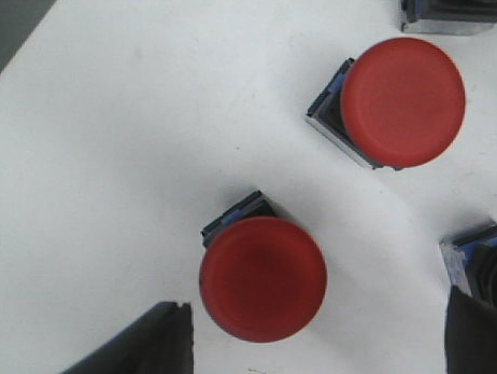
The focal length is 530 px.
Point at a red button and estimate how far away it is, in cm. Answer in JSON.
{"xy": [263, 272], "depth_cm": 15.7}
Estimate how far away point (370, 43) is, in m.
0.230
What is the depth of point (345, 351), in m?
0.243
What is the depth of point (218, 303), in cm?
15.7
